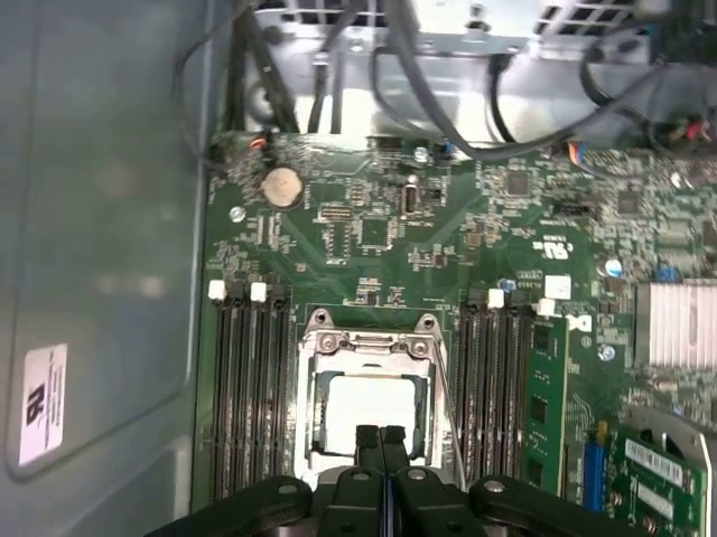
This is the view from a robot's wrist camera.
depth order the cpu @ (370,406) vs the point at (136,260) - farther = The cpu @ (370,406)
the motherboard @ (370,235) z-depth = 9.1 inches
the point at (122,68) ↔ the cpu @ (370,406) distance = 7.0 inches
